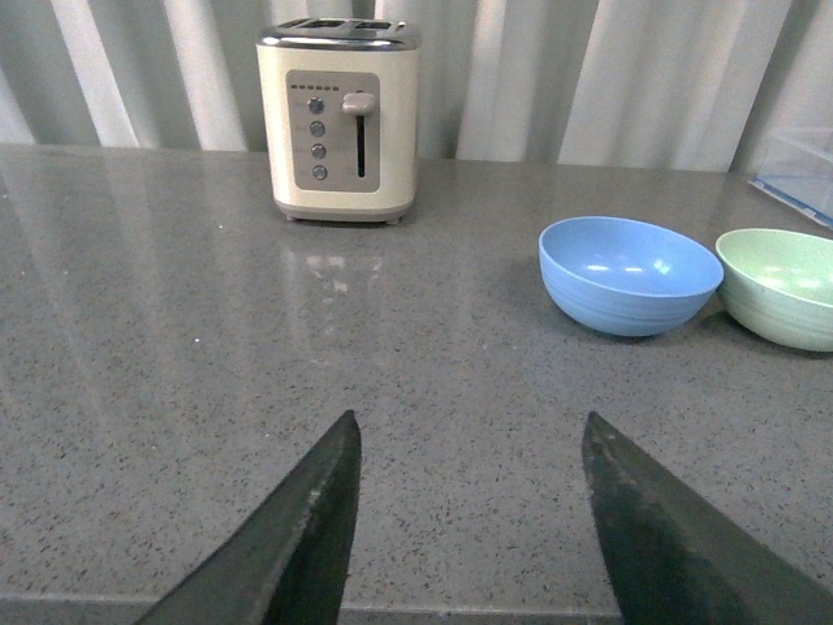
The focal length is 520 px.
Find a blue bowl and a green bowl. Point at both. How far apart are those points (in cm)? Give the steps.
Blue bowl: pixel (626, 276), depth ≈ 44.2 cm
Green bowl: pixel (788, 319), depth ≈ 35.6 cm
Difference in the image plane ≈ 8.6 cm
Depth difference = 44.2 − 35.6 = 8.6 cm
Distance = √(difference in the image plane² + depth difference²) = √(8.6² + 8.6²) = 12.2 cm
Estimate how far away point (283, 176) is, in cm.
51.5
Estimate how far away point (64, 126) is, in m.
0.792
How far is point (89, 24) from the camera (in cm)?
68.0
